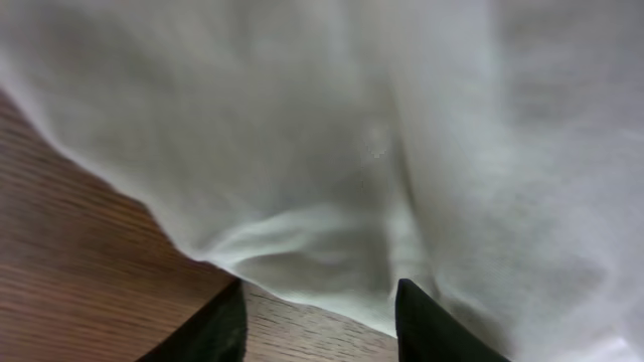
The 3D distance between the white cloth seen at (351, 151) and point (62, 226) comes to 7.5 centimetres.
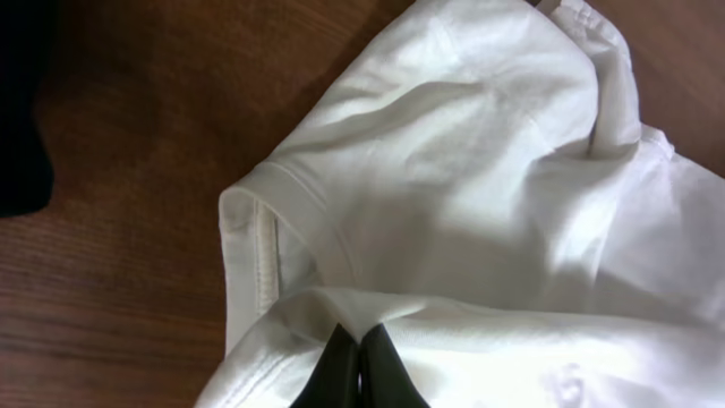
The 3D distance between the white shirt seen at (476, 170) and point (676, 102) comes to 22.9 centimetres.
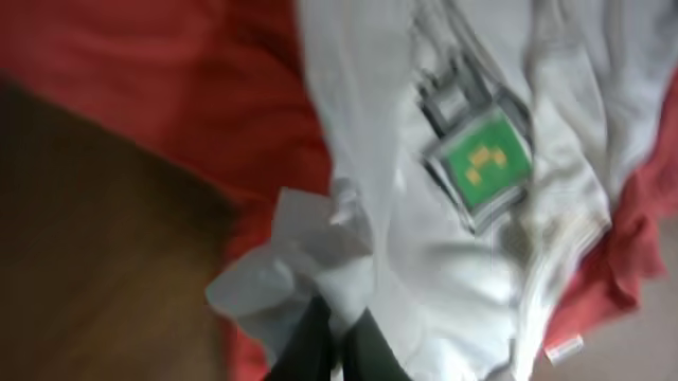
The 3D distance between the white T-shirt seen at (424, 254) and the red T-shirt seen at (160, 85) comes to 24.0 centimetres.
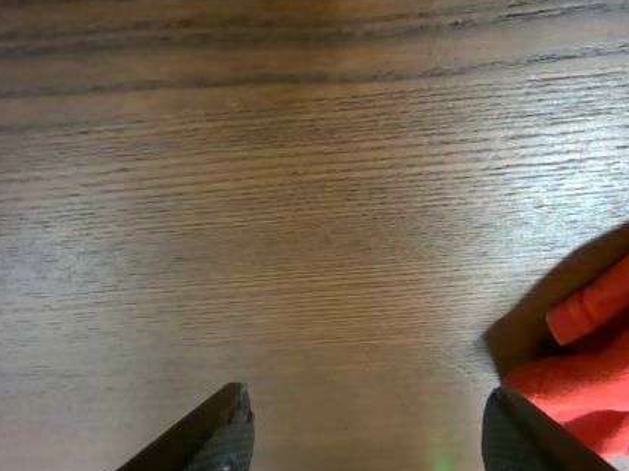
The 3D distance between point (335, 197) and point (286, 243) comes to 2.4 centimetres.
